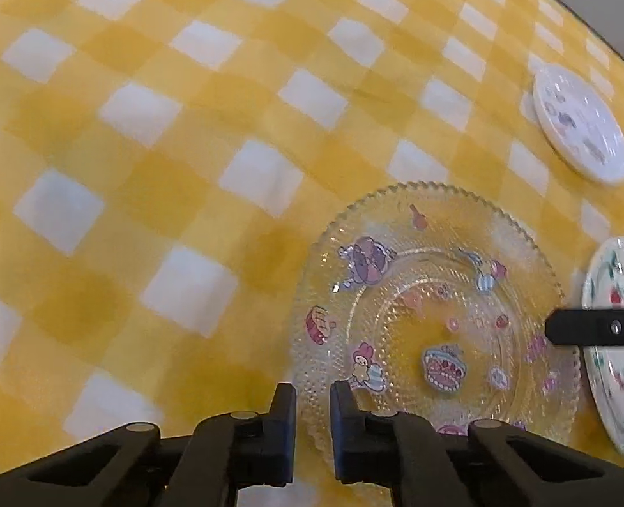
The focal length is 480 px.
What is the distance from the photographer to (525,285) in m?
0.231

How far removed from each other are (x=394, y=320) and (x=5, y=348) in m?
0.156

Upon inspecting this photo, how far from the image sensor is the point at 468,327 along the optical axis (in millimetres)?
210

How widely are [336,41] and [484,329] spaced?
173mm

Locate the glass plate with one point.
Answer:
(435, 313)

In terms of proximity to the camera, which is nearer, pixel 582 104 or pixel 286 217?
pixel 286 217

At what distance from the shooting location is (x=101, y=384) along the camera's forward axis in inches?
6.08

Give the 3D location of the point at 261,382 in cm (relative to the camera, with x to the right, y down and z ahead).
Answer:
(-1.9, 4.8, 17.4)

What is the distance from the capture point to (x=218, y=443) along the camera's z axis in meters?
0.085

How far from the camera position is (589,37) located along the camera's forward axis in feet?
1.254

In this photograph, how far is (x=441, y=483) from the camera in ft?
0.227

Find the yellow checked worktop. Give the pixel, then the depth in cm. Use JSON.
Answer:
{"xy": [126, 110], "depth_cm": 19.4}

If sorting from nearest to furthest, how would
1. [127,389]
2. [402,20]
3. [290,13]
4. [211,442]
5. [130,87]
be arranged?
[211,442] → [127,389] → [130,87] → [290,13] → [402,20]

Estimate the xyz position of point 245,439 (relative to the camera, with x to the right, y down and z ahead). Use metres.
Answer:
(-0.014, 0.039, 0.095)

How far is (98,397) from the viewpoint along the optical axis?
152 millimetres

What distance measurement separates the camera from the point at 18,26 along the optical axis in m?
0.190

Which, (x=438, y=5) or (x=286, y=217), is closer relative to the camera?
(x=286, y=217)

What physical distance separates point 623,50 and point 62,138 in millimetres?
1714

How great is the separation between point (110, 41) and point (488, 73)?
0.763 feet
